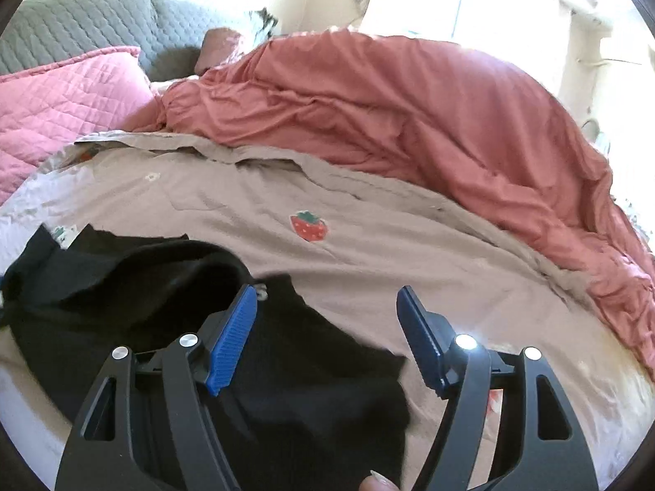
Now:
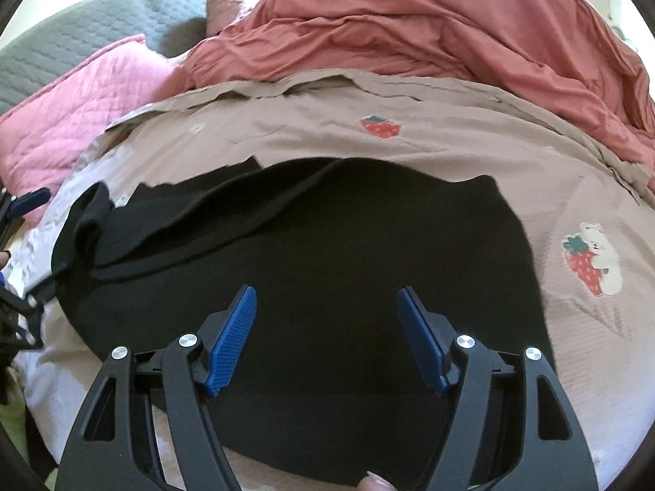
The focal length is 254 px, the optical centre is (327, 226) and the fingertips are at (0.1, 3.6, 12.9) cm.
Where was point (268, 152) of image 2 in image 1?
[204, 231]
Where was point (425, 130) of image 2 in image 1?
[350, 238]
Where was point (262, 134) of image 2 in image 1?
[203, 208]
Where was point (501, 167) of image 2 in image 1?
[419, 283]
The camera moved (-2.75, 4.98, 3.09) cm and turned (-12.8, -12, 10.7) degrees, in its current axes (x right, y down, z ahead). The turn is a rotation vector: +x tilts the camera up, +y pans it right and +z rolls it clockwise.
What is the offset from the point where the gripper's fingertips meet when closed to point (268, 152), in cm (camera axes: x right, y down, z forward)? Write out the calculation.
Same point in image 1: (204, 231)
Lens distortion: too large to triangulate
Estimated depth ~ 29.2 cm
Right of the camera ~ -7.0 cm
Down from the camera ~ -8.9 cm
From the fingertips = (right, down, depth) - fingertips = (-7.0, -8.9, 29.2) - (0.1, 3.6, 12.9) = (-7.1, -12.5, 16.3) cm
Between the fingers? no
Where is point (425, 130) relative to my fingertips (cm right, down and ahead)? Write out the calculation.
Same point in image 1: (350, 238)
Lens distortion: too large to triangulate
Estimated depth ~ 28.4 cm
Right of the camera ~ 12.2 cm
Down from the camera ~ -11.9 cm
From the fingertips = (right, down, depth) - fingertips = (12.2, -11.9, 28.4) - (0.1, 3.6, 12.9) = (12.1, -15.5, 15.5) cm
Between the fingers? no
